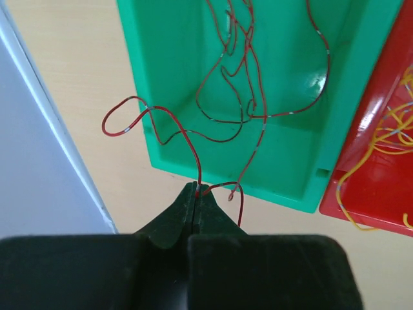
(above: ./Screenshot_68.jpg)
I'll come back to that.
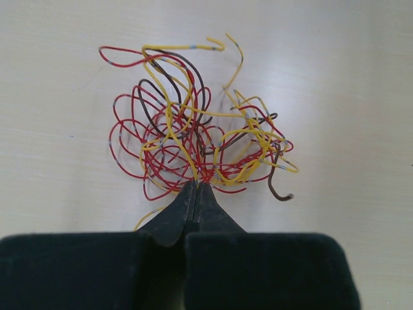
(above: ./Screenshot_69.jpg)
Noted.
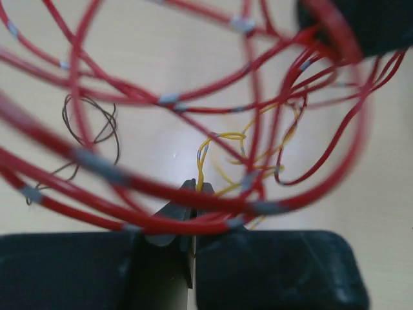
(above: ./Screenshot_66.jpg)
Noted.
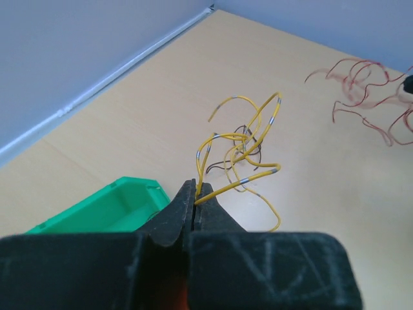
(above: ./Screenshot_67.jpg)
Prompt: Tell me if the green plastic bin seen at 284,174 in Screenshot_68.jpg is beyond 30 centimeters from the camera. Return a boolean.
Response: False

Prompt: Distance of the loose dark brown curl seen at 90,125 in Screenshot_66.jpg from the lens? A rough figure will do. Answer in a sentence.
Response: The estimated depth of the loose dark brown curl seen at 90,125 in Screenshot_66.jpg from the camera is 27 centimeters.

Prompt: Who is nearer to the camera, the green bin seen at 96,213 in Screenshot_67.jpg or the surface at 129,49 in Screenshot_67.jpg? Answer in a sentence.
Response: Of the green bin seen at 96,213 in Screenshot_67.jpg and the surface at 129,49 in Screenshot_67.jpg, the one in front from the camera's view is the green bin seen at 96,213 in Screenshot_67.jpg.

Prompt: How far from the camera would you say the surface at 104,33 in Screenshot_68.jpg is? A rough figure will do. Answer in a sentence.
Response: In camera coordinates, the surface at 104,33 in Screenshot_68.jpg has a depth of 23 centimeters.

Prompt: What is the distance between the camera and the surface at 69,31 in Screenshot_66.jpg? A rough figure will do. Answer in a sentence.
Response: From the lens, the surface at 69,31 in Screenshot_66.jpg is about 32 centimeters away.

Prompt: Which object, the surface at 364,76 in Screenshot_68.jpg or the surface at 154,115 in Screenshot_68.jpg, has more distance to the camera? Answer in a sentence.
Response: Looking at the surface at 364,76 in Screenshot_68.jpg and the surface at 154,115 in Screenshot_68.jpg, the one further back is the surface at 154,115 in Screenshot_68.jpg.

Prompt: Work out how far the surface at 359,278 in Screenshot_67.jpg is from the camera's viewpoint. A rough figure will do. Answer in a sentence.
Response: The camera depth at the surface at 359,278 in Screenshot_67.jpg is 33 centimeters.

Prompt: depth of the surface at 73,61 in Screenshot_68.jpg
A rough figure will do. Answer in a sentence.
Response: The estimated depth of the surface at 73,61 in Screenshot_68.jpg from the camera is 26 centimeters.

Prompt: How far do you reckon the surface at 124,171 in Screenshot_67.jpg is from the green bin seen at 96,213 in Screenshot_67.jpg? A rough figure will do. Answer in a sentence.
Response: The direct distance between the surface at 124,171 in Screenshot_67.jpg and the green bin seen at 96,213 in Screenshot_67.jpg works out to 10 centimeters.

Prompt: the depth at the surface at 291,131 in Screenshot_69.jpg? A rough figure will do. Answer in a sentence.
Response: In camera coordinates, the surface at 291,131 in Screenshot_69.jpg has a depth of 22 centimeters.

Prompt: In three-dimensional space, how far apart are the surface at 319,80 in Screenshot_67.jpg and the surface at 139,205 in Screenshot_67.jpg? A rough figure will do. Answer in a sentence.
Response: The straight-line distance between the surface at 319,80 in Screenshot_67.jpg and the surface at 139,205 in Screenshot_67.jpg is 46 centimeters.

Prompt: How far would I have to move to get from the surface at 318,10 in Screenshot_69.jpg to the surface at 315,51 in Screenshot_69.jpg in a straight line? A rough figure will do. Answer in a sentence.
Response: distance from the surface at 318,10 in Screenshot_69.jpg to the surface at 315,51 in Screenshot_69.jpg is roughly 4 centimeters

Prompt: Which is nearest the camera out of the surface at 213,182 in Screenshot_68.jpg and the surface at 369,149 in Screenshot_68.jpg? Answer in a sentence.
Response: Of the surface at 213,182 in Screenshot_68.jpg and the surface at 369,149 in Screenshot_68.jpg, nearest the camera position is the surface at 369,149 in Screenshot_68.jpg.

